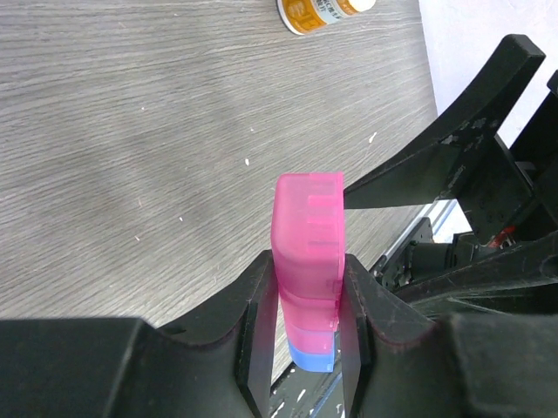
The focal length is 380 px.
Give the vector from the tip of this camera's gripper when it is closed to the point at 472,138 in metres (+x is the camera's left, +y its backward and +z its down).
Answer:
(-0.091, -0.039, -0.055)

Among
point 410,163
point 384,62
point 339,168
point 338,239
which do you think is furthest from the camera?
point 384,62

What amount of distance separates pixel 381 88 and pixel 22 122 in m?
0.441

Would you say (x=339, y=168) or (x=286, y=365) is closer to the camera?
(x=286, y=365)

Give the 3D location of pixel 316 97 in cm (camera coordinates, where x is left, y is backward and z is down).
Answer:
(-4.2, -40.4, -12.1)

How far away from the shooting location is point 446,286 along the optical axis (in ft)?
0.503

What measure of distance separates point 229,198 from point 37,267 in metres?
0.139

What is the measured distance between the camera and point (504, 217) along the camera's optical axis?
7.42 inches

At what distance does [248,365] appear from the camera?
7.3cm

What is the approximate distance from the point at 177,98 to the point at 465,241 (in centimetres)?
39.5

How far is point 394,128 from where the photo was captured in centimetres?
54.9

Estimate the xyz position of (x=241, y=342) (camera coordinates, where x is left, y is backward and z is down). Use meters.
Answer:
(0.007, -0.068, 0.024)

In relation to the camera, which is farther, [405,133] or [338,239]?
[405,133]

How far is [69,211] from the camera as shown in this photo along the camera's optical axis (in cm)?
22.2

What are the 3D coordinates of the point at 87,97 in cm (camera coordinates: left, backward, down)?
(11.2, -23.1, -6.6)

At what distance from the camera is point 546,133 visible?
0.175 meters

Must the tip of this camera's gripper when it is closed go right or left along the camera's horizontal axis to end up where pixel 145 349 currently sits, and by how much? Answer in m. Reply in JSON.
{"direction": "left", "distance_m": 0.023}

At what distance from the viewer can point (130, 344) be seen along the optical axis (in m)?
0.035

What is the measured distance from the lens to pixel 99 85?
23.7cm

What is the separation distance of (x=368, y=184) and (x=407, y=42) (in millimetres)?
507

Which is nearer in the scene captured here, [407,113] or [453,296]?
[453,296]

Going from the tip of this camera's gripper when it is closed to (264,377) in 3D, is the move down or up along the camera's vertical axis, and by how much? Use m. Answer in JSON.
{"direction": "down", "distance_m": 0.027}

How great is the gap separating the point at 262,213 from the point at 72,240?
155 millimetres

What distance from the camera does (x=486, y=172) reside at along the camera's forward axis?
20.0 centimetres

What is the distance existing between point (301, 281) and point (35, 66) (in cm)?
19.3

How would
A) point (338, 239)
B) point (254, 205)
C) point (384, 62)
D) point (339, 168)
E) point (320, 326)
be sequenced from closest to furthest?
point (338, 239) < point (320, 326) < point (254, 205) < point (339, 168) < point (384, 62)

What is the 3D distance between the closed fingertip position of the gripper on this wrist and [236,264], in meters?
0.171
